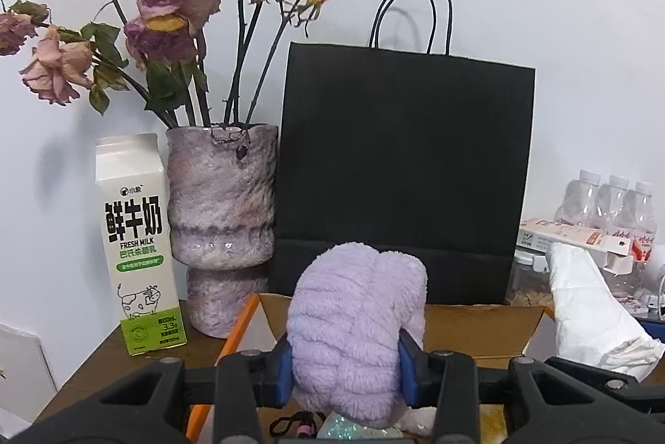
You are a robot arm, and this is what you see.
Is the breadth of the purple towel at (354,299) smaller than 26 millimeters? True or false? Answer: false
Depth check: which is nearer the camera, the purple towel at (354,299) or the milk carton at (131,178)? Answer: the purple towel
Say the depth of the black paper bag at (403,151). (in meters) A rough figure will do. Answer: 0.35 meters
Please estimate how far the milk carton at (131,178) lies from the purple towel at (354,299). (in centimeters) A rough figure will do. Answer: 29 centimeters
